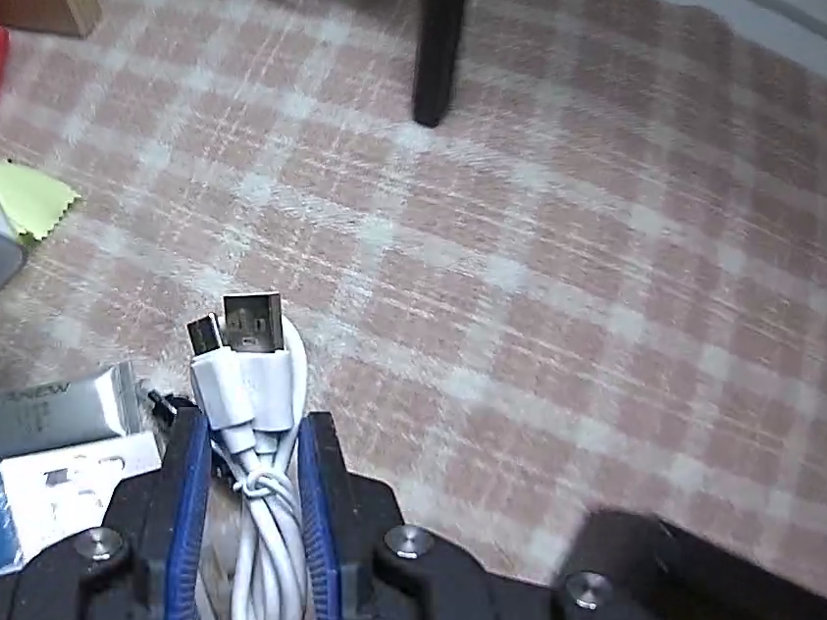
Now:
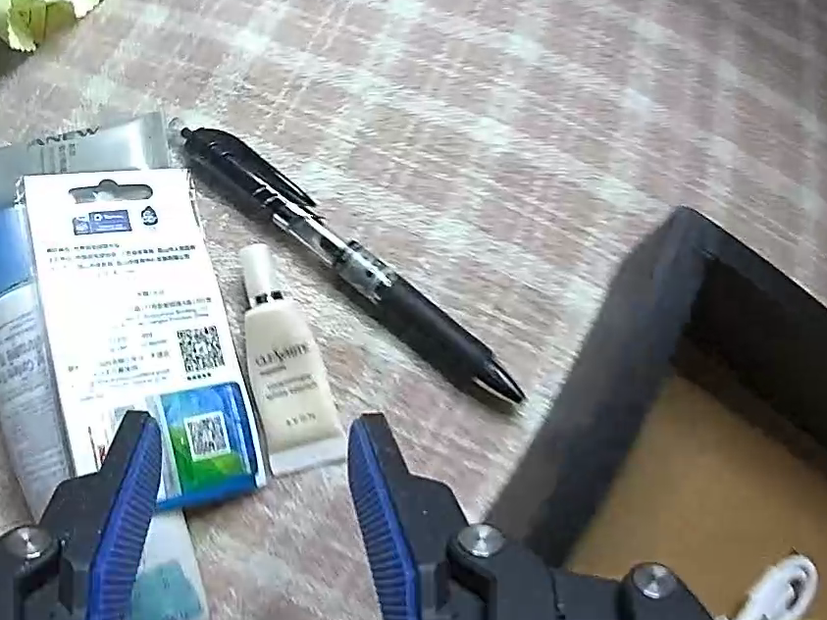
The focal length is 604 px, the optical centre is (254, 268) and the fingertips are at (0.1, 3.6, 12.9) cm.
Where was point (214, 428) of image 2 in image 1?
out of view
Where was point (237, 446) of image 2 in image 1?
out of view
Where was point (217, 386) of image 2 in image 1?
out of view
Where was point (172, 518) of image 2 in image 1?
out of view
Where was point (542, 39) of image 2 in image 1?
[525, 257]
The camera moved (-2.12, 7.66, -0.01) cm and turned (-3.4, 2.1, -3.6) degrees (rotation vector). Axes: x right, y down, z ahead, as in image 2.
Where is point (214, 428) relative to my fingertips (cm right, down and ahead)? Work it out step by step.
Same point in image 1: out of view, so can't triangulate
Depth ≈ 16.9 cm
Right of the camera = (x - centre x) × depth / focal length = (214 - 254) × 16.9 / 604 = -1.1 cm
Down from the camera = (y - centre y) × depth / focal length = (428 - 268) × 16.9 / 604 = 4.5 cm
From the fingertips = (right, down, depth) - fingertips = (-1.1, 4.5, 16.9) - (0.1, 3.6, 12.9) = (-1.2, 0.9, 4.0) cm
Is that point where the fingertips would close? no
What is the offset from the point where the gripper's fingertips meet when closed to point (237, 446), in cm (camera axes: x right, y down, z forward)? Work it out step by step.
Same point in image 1: out of view, so can't triangulate
Depth ≈ 17.0 cm
Right of the camera ≈ -0.5 cm
Down from the camera ≈ 5.2 cm
From the fingertips = (right, down, depth) - fingertips = (-0.5, 5.2, 17.0) - (0.1, 3.6, 12.9) = (-0.6, 1.6, 4.1) cm
Is that point where the fingertips would close? no
